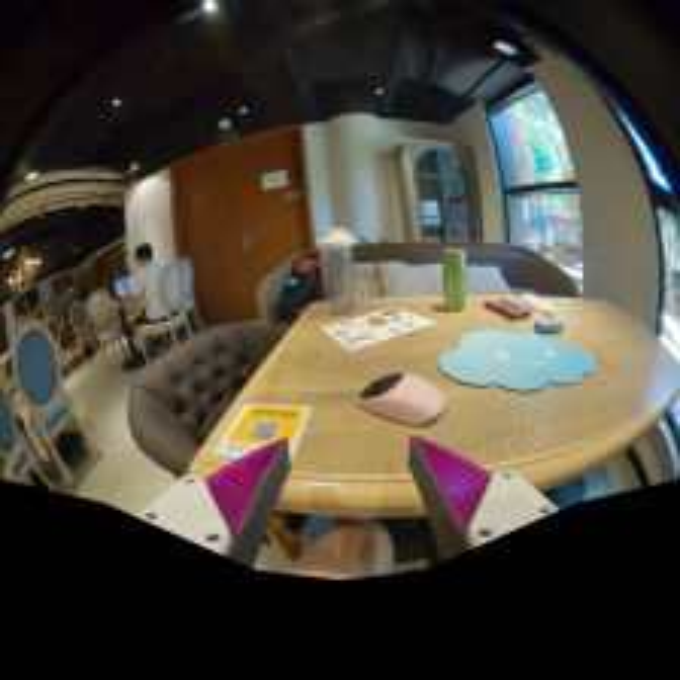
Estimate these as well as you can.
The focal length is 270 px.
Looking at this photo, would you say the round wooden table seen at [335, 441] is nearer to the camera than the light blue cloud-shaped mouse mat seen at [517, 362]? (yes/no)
yes
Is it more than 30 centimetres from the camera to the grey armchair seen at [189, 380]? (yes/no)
yes
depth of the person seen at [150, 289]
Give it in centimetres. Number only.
202.2
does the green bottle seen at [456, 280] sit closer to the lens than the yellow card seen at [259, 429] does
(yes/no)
no
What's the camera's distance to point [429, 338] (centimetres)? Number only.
48.7
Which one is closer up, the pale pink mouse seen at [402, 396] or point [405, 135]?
pale pink mouse seen at [402, 396]
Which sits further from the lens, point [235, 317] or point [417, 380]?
point [235, 317]
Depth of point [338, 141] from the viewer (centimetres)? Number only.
246.7
